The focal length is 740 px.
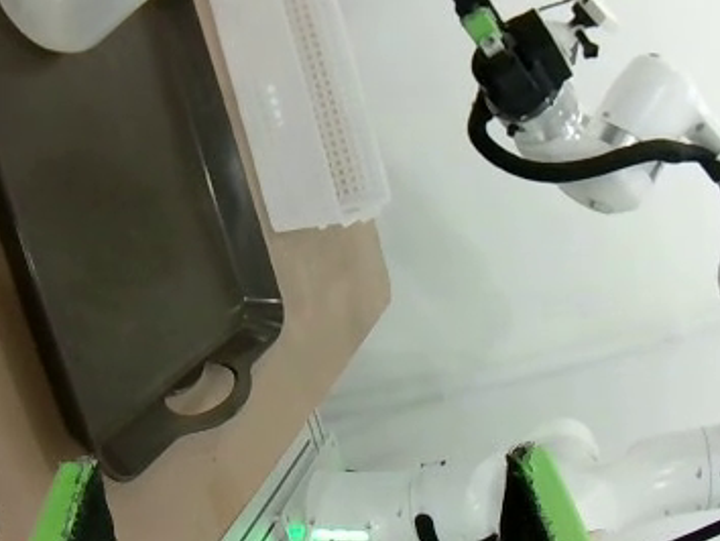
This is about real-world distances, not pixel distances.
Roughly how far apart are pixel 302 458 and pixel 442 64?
990mm

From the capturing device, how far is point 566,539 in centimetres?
10.8

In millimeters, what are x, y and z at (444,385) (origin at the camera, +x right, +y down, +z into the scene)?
(225, 301, 1920)

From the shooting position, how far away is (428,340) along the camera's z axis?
1886 mm

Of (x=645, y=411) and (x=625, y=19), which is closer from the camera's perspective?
(x=625, y=19)

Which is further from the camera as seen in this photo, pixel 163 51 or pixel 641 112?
pixel 641 112

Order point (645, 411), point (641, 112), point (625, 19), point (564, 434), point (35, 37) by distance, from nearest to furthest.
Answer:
1. point (35, 37)
2. point (641, 112)
3. point (564, 434)
4. point (625, 19)
5. point (645, 411)

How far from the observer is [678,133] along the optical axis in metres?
0.676

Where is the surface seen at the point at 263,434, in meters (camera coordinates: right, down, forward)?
(-0.080, 0.139, 0.609)

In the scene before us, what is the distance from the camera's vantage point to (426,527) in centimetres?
96.4

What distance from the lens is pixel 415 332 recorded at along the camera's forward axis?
1.886m

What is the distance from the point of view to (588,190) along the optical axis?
71.0cm

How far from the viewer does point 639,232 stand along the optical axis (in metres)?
1.678

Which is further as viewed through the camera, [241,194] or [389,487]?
[389,487]

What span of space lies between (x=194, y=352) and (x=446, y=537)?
59.3 centimetres

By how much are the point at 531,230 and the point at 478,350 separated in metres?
0.344

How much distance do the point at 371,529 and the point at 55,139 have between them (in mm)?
732

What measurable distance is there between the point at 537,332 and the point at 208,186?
1380mm

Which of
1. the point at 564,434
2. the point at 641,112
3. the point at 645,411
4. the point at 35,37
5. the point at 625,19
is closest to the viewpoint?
the point at 35,37

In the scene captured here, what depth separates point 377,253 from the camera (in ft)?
3.451

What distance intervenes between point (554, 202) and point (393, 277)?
43.9cm

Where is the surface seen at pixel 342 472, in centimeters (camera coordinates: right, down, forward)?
(-2.2, 29.4, 104.6)

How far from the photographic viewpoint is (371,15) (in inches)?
63.79
